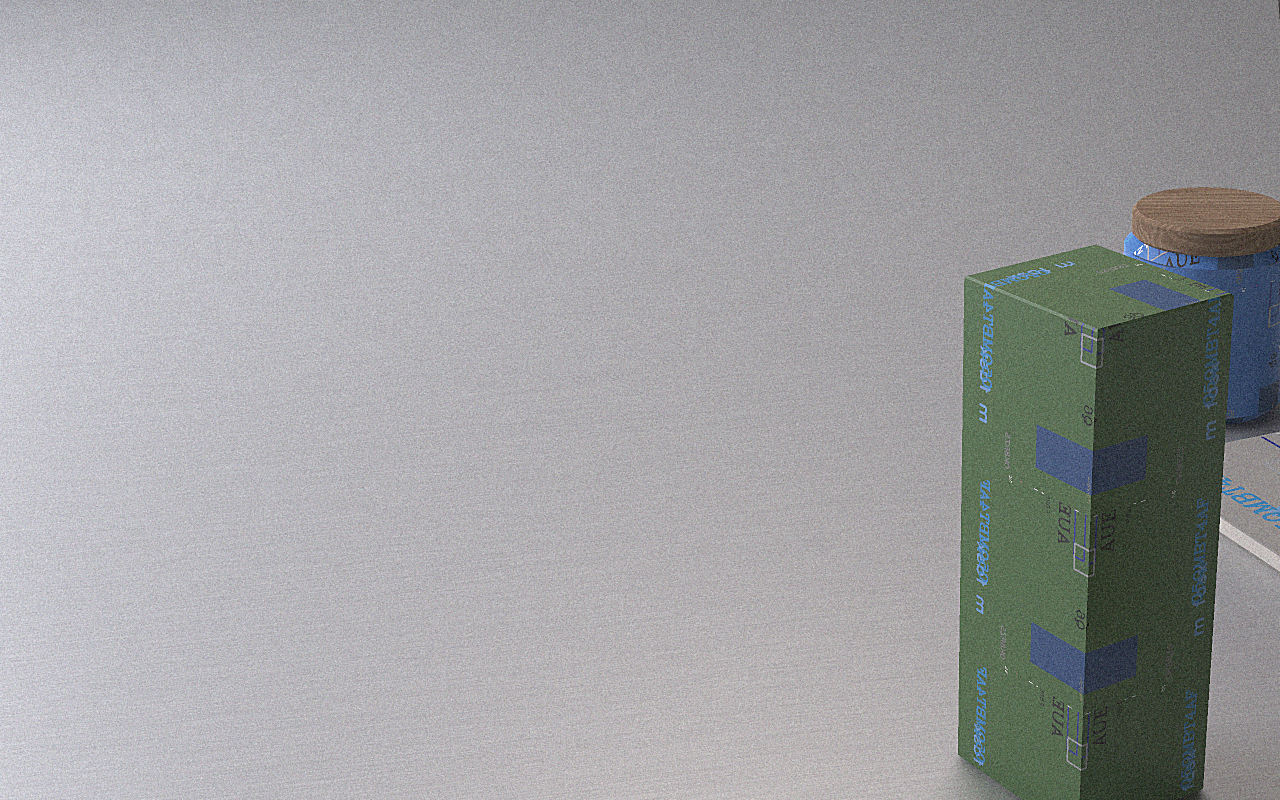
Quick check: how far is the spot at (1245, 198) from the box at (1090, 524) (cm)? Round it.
About 46 cm apart.

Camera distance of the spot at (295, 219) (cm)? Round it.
It's about 156 cm away.

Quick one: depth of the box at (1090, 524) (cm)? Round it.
About 74 cm.

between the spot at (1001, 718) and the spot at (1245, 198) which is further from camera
Looks like the spot at (1245, 198).

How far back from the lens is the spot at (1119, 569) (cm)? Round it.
Looks like 75 cm.

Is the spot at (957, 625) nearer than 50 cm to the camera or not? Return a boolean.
False

